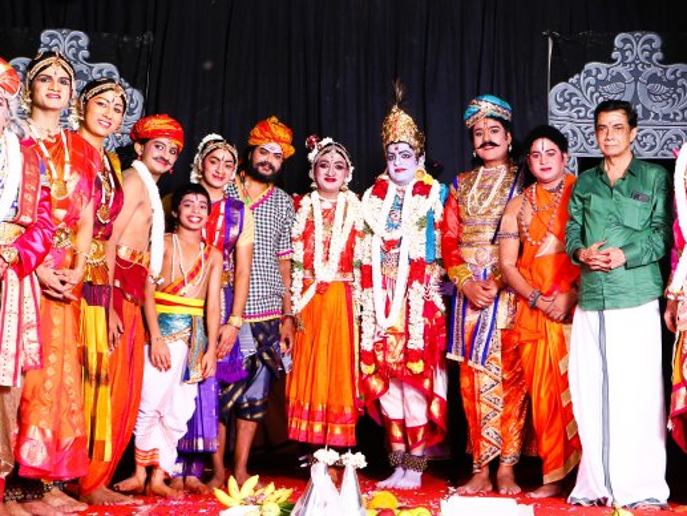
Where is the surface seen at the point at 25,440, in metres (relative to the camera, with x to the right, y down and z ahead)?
(-1.37, 0.79, 4.89)

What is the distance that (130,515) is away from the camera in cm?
511

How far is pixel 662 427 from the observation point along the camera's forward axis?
5332mm

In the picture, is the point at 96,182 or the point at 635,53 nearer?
the point at 96,182

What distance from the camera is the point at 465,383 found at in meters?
5.93

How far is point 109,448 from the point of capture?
5.43 m

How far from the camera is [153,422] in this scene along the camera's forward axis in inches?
227

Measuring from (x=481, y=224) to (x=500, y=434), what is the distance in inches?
43.9

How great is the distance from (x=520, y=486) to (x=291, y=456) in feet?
5.45

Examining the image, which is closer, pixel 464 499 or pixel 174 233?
pixel 464 499

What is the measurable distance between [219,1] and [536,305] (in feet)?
9.82

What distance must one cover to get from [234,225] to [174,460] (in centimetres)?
128

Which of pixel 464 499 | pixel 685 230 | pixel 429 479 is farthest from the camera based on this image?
pixel 429 479

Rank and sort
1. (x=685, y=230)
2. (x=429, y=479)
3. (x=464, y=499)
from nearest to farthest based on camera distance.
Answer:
(x=464, y=499), (x=685, y=230), (x=429, y=479)

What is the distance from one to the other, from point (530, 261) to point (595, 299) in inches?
21.4

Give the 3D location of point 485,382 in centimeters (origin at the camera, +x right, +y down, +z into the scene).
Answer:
(75, 65, 585)

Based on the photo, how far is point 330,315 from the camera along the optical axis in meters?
6.13

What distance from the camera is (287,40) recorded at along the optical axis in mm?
7176

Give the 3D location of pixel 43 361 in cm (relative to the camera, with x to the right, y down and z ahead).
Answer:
(-132, 45, 497)

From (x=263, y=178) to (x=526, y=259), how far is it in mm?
1561

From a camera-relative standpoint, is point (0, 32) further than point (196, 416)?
Yes

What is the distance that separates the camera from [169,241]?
5.92 metres

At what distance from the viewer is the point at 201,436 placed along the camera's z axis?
592cm
